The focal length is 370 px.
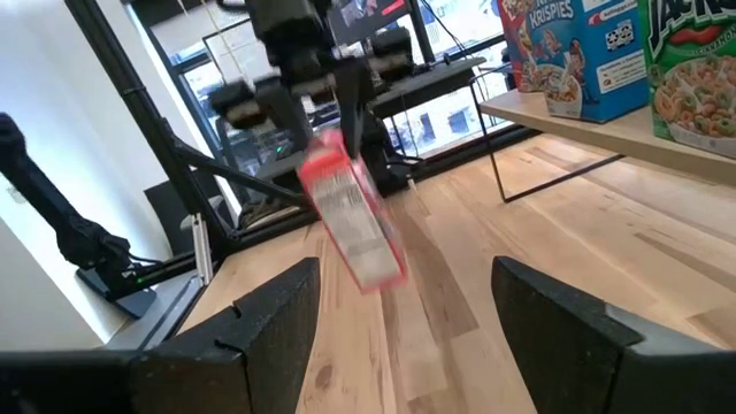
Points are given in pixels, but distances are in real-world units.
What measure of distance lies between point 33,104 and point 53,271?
129.4 cm

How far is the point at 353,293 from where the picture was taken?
1.542 ft

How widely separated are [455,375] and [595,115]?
22.4 centimetres

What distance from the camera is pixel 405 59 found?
338 millimetres

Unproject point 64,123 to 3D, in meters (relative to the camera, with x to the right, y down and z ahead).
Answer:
(-2.523, -0.678, 2.994)

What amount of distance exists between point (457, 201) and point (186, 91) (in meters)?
3.601

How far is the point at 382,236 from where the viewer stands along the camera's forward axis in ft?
0.947

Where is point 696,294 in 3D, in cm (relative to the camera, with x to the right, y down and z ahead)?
(24.7, 6.8, 28.4)

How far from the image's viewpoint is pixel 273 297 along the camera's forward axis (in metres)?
0.079

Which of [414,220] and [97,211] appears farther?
[97,211]

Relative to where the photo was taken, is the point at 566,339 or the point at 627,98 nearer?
the point at 566,339

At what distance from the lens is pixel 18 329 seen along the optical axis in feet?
8.618

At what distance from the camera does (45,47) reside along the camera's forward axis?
3.006 meters

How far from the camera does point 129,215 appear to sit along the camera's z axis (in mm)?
3341

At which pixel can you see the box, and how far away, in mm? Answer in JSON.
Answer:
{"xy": [350, 224], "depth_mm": 284}

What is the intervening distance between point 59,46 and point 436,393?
4.051 meters

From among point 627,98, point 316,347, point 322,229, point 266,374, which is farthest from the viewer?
point 322,229

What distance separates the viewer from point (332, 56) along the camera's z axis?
0.326 meters
